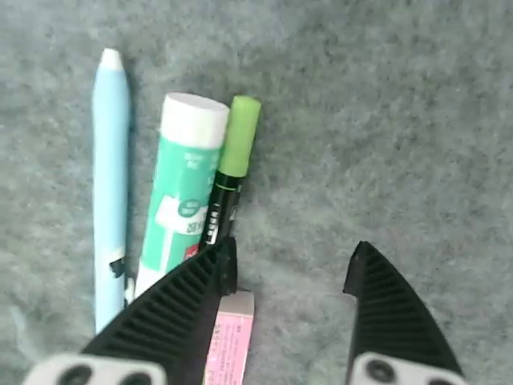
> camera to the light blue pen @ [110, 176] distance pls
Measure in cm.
Approximately 11.9 centimetres.
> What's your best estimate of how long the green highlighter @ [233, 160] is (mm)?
About 53 millimetres.
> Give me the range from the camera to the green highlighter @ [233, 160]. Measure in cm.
The camera is 11.9 centimetres from the green highlighter @ [233, 160].
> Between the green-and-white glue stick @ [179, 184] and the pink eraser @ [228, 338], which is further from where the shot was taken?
Farther: the pink eraser
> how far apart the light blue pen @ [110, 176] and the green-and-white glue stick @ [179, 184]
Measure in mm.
They're about 25 millimetres apart.
